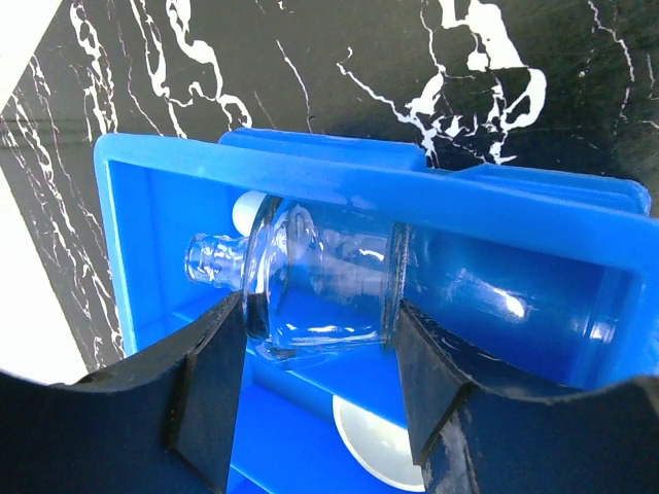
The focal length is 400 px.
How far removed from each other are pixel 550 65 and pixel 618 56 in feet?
0.064

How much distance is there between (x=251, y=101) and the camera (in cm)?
22.2

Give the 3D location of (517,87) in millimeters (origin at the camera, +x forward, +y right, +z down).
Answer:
(147, 69, -60)

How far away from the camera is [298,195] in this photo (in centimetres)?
11.3

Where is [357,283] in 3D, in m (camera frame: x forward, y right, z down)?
(0.134, 0.009, 0.011)

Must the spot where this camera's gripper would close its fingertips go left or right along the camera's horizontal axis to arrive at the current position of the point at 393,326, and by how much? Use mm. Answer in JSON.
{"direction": "right", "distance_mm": 23}

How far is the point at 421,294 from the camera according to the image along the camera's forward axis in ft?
0.587

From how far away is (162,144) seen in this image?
0.459 ft

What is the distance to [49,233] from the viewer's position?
435 mm

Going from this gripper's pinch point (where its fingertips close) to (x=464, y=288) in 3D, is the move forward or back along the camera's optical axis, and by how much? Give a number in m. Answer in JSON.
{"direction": "forward", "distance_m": 0.020}

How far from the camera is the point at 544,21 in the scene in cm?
13.7

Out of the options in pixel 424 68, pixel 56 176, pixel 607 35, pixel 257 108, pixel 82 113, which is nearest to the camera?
pixel 607 35

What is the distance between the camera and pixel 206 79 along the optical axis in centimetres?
23.7

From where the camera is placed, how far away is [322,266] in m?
0.138

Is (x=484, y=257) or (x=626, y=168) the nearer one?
(x=626, y=168)

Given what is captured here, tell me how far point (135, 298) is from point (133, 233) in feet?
0.108

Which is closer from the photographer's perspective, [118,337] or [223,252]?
[223,252]

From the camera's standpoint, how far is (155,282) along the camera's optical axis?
193 millimetres

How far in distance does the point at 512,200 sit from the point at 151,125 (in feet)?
0.872

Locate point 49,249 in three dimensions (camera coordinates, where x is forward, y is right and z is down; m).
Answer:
(0.447, -0.316, -0.001)

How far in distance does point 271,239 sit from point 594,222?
9.4 cm

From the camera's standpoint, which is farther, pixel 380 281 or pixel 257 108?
pixel 257 108

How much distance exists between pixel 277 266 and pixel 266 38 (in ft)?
0.437

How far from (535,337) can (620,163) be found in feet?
0.227

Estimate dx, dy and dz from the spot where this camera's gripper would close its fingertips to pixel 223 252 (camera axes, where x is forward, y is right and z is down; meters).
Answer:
(0.009, -0.040, -0.019)

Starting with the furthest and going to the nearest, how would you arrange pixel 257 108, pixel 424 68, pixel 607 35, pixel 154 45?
pixel 154 45 → pixel 257 108 → pixel 424 68 → pixel 607 35

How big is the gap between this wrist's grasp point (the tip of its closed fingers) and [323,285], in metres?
0.015
